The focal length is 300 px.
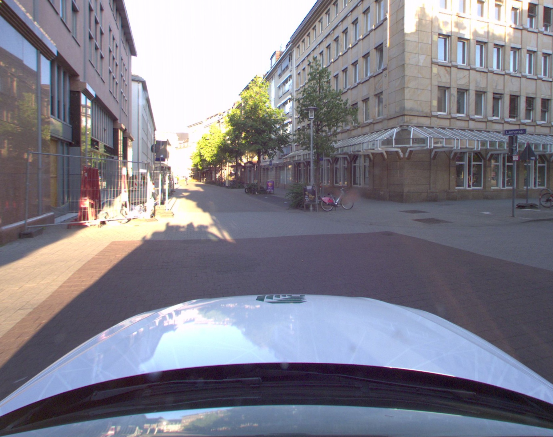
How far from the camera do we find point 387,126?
57.5ft

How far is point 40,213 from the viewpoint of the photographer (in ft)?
28.2

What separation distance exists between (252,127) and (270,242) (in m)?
21.2

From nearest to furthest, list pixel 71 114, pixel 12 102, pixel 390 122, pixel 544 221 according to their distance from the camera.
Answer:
pixel 12 102 < pixel 544 221 < pixel 71 114 < pixel 390 122

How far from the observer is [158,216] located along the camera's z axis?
37.9 ft

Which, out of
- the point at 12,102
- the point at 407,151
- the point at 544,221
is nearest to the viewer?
the point at 12,102

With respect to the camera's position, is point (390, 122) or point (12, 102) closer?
point (12, 102)

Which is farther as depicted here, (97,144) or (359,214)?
(97,144)

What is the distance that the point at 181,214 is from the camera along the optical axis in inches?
493

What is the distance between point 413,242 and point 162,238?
6200 mm

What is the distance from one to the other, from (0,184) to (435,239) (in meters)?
10.3

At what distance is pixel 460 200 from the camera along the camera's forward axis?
17.3 meters

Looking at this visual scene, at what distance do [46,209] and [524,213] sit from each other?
56.0 feet

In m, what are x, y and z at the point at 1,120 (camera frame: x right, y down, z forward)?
(-6.07, -2.14, 6.37)

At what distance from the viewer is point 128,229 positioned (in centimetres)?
867

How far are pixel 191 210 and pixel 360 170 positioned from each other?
12.4 meters

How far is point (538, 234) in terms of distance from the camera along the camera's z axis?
8177mm

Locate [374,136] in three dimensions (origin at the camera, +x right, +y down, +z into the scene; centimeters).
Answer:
(585, -481, 1722)

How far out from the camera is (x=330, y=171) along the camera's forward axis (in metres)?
25.1

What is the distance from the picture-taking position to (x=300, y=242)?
7.30 metres

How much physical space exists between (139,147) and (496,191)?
3864 cm

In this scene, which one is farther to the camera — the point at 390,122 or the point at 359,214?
the point at 390,122

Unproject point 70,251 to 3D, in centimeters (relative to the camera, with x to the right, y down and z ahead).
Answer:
(-409, 62, 606)
